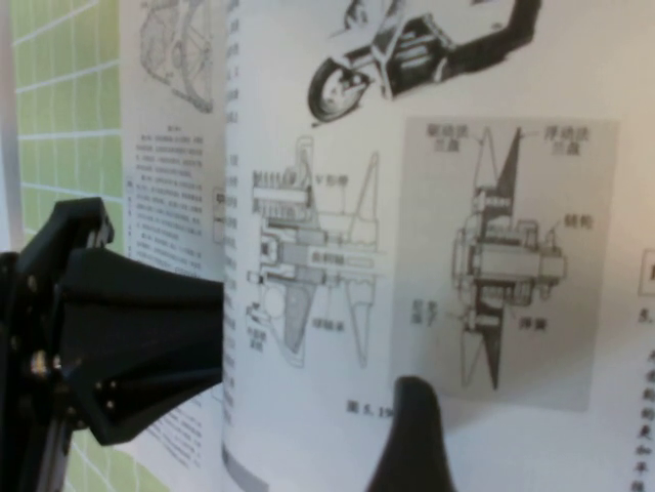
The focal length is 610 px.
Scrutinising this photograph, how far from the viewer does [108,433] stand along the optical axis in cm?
20.3

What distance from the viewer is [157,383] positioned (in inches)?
8.64

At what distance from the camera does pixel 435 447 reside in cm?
9.1

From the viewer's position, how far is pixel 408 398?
0.347 ft

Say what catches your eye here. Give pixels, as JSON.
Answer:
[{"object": "page", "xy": [430, 154]}]
